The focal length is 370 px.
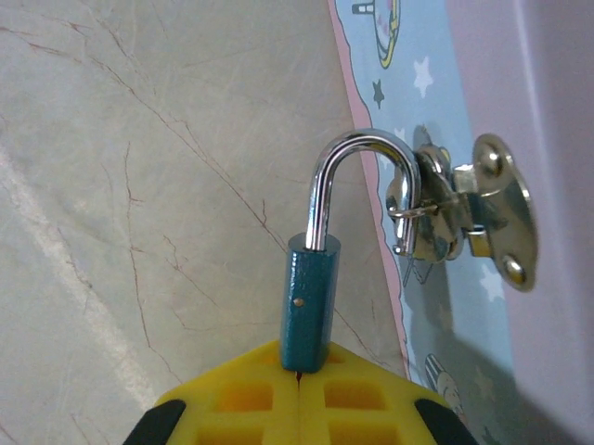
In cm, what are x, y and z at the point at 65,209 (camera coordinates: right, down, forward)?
(-6.6, -0.4, 10.5)

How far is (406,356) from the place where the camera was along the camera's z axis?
0.386 feet

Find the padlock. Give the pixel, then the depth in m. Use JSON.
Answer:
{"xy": [308, 301], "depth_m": 0.070}

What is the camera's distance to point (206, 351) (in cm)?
11.3

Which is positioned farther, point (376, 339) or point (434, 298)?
point (376, 339)

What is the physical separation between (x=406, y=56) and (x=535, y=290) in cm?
4.9

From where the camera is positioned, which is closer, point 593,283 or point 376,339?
point 593,283

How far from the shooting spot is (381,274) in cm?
11.7

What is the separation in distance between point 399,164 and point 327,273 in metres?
0.03

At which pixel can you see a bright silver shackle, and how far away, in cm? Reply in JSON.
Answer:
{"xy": [318, 204], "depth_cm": 7.0}

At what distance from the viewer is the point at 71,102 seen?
4.03 inches

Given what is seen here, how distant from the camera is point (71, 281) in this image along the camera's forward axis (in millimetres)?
107

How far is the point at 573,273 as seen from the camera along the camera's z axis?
4.4cm

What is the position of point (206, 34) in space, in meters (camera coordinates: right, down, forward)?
(-0.025, -0.055, 0.105)

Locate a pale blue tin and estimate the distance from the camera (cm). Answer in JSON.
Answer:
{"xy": [408, 56], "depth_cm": 7.0}

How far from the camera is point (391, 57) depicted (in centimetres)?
7.8

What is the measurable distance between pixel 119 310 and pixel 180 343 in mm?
21

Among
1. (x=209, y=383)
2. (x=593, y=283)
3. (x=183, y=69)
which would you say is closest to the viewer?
(x=593, y=283)

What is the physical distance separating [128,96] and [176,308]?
0.06 metres

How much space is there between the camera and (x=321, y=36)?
0.355 feet
